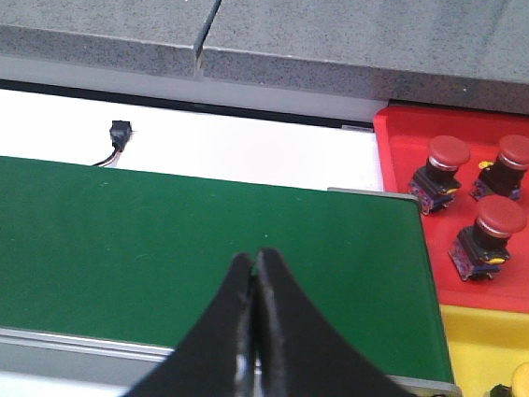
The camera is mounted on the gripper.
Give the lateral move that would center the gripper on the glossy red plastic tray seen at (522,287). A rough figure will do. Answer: Right 23 centimetres
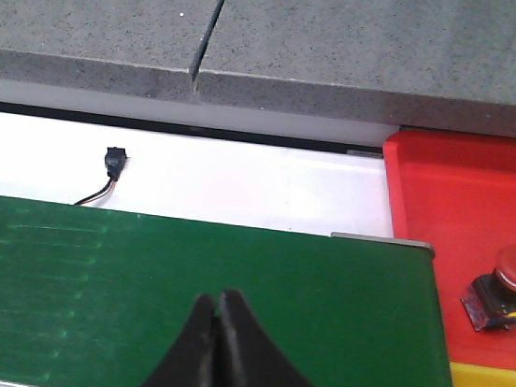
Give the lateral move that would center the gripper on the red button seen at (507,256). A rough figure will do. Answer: Right 21 centimetres
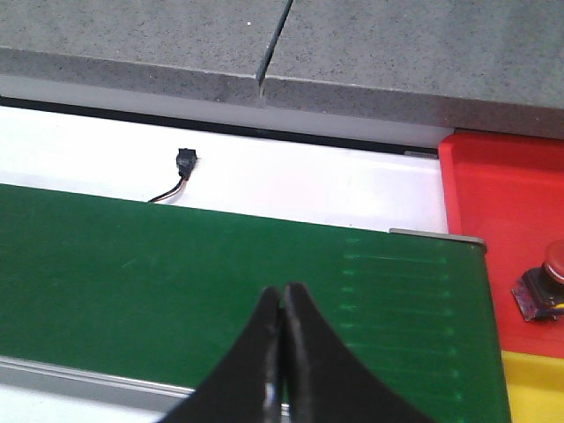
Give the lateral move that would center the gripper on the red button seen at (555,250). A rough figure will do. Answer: Right 21 centimetres
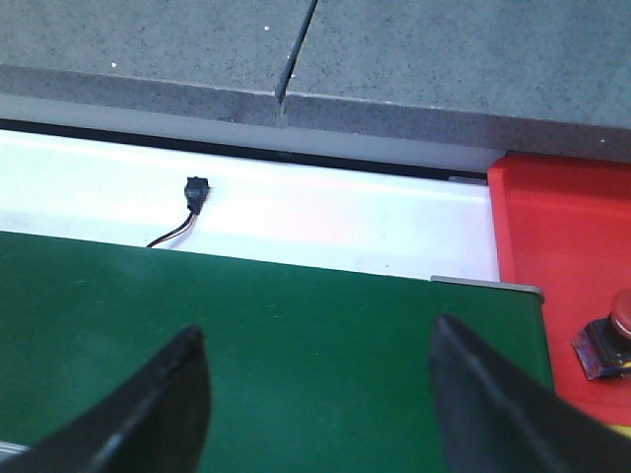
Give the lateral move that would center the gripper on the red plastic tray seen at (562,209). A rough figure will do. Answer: Right 24 centimetres
